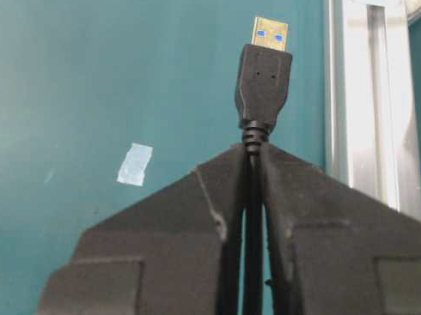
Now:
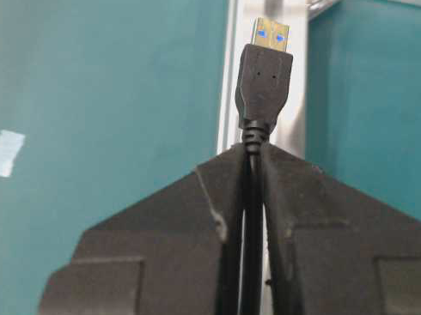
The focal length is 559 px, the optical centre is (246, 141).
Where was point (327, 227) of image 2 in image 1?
on the gripper
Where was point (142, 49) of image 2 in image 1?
hidden
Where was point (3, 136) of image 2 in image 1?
[134, 149]
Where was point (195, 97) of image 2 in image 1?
[302, 107]
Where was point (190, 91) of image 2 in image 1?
[297, 101]
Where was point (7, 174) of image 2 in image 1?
[140, 184]
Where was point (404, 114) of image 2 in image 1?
out of view
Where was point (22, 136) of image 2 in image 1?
[151, 148]
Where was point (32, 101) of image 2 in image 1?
[156, 116]
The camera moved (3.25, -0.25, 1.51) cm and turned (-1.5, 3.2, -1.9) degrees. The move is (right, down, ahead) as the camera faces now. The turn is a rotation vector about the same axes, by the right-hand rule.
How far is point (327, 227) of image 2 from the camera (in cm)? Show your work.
Match in image 1: it moves with the camera, so can't triangulate
Depth by eye ≈ 8.2 cm
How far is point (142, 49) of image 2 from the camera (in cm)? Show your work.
Match in image 1: hidden, so can't triangulate
Depth by eye ≈ 23.5 cm
